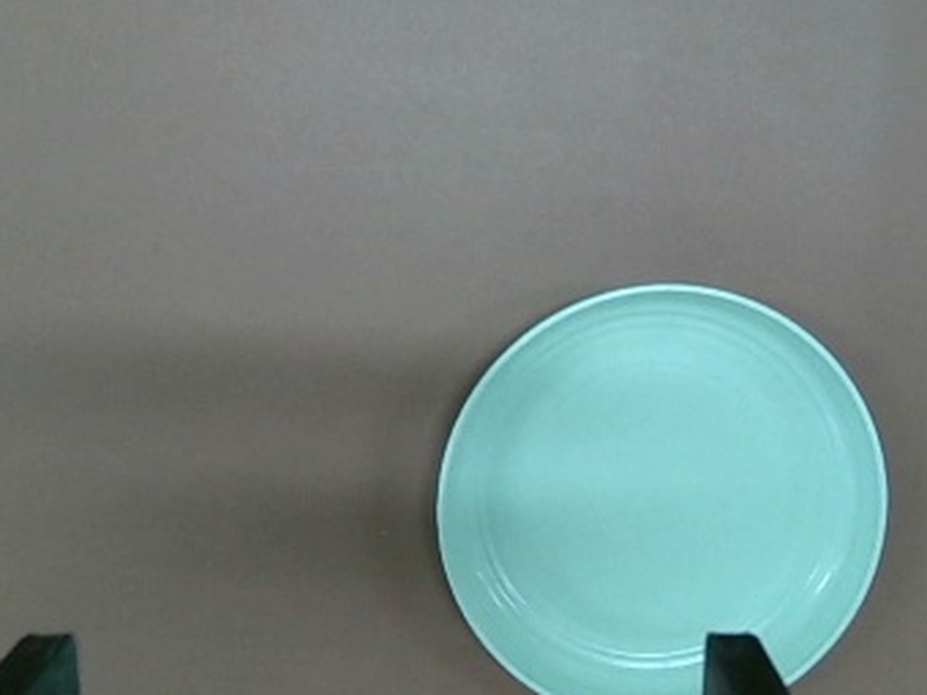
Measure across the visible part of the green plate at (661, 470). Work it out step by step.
True span ≈ 19.7 cm
Edge pixels: (453, 590), (869, 412)
Apparent span = √((869 − 453)² + (590 − 412)²) = 452 px
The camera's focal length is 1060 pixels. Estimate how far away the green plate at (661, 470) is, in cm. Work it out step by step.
Distance from the camera = focal length × true span / apparent span = 1060 × 19.7 / 452 = 46.2 cm
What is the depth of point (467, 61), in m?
0.471
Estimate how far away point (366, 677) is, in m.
0.488
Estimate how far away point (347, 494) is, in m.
0.483
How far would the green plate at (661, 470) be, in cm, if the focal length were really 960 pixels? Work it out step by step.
Distance from the camera = focal length × true span / apparent span = 960 × 19.7 / 452 = 41.8 cm
